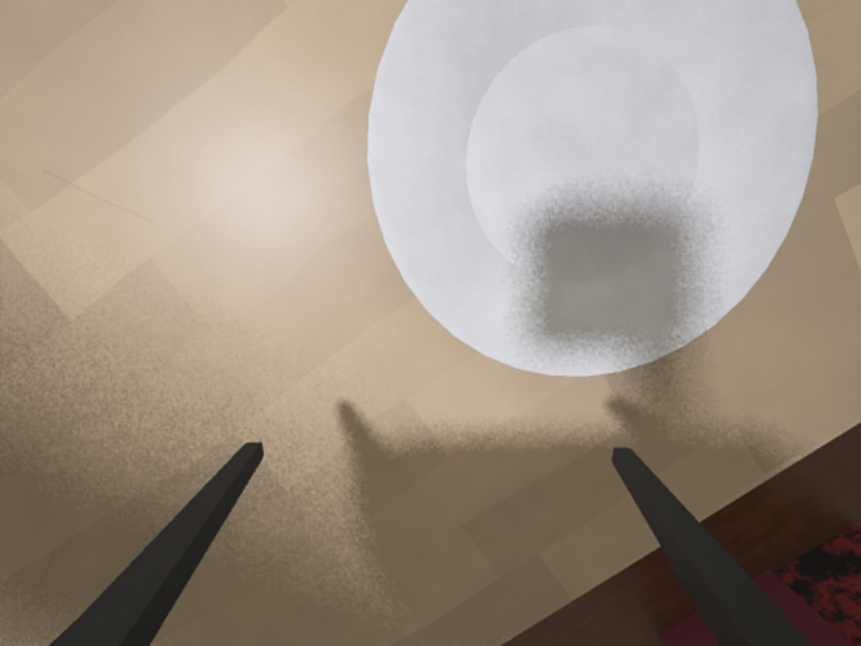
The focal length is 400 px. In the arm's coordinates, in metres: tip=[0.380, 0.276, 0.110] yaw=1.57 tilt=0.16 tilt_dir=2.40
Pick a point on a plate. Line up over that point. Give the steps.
Plate: at (589, 168)
Going straight down, the gripper lands at: (422, 377)
Error right in the picture ≈ 0.065 m
Error up in the picture ≈ 0.085 m
Picture right, in the arm's axes = (cos(yaw), sin(yaw)) = (cos(1.57), sin(1.57)) = (0.001, 1.000)
Picture up, in the arm's axes = (-sin(yaw), cos(yaw)) = (-1.000, 0.001)
Move = error right × picture right + error up × picture up = 0.065 × (0.001, 1.000) + 0.085 × (-1.000, 0.001) = (-0.085, 0.065) m
Goal = tip + move = (0.380, 0.276) + (-0.085, 0.065) = (0.295, 0.341) m
Length of the move = √((-0.085)² + 0.065²) = 0.107 m
Lined up to begin with (within 0.02 m)? 0.107 ≥ 0.02, so no
